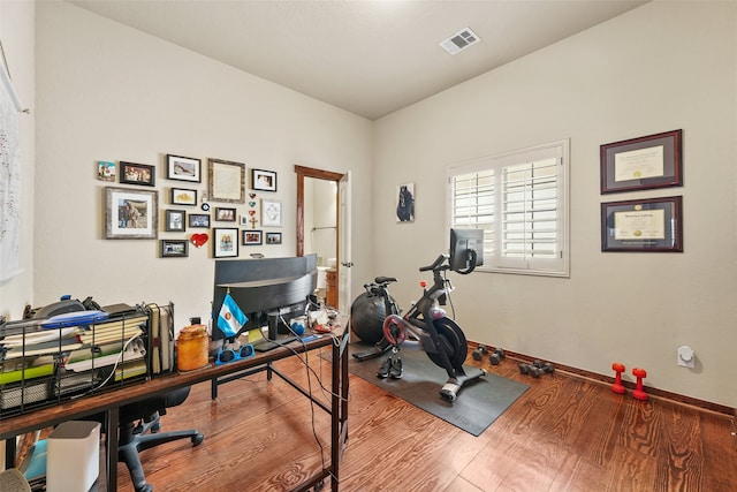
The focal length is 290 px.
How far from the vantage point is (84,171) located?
2381 mm

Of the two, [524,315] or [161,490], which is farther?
[524,315]

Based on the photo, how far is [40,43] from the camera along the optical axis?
2209mm

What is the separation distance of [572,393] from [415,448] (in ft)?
4.99

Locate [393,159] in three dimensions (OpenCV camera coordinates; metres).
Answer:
(0.37, -1.29, 4.39)

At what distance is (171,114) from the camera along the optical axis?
9.16 ft

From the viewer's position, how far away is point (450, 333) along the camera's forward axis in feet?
8.21

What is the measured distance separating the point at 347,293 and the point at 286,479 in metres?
2.48

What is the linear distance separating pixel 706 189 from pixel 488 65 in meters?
2.19

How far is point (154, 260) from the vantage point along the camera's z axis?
271 cm

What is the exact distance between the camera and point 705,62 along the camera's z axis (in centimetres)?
212

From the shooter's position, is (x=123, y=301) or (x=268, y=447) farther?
(x=123, y=301)

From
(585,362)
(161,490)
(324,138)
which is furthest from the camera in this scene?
(324,138)

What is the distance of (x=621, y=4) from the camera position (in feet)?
7.70

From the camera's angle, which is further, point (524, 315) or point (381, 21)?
point (524, 315)

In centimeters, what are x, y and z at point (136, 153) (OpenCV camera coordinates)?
(-206, -82, 261)

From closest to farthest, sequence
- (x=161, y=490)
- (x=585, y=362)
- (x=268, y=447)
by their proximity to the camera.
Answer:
(x=161, y=490)
(x=268, y=447)
(x=585, y=362)

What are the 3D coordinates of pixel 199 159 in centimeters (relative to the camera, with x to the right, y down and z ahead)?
(-170, -87, 296)

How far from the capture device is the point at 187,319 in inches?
115

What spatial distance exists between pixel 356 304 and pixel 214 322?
2361 mm

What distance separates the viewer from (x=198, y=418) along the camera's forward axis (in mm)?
2000

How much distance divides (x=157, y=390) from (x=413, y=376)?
7.09ft

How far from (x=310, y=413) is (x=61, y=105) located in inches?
119
